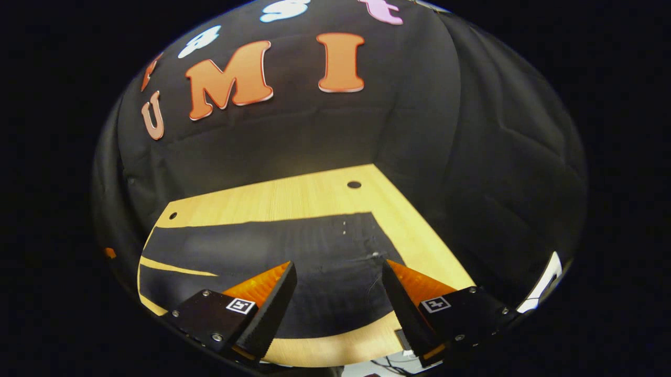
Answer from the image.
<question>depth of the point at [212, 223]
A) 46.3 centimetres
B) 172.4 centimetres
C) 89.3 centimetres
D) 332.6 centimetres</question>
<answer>A</answer>
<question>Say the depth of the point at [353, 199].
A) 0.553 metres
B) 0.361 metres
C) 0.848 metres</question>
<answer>A</answer>
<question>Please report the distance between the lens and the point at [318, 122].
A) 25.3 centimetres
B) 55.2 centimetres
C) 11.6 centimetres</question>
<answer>B</answer>
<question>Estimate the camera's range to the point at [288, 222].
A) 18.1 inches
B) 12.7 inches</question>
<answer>A</answer>
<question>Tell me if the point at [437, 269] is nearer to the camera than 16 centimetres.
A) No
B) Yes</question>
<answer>A</answer>
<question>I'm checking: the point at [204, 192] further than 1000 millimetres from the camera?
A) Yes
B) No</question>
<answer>B</answer>
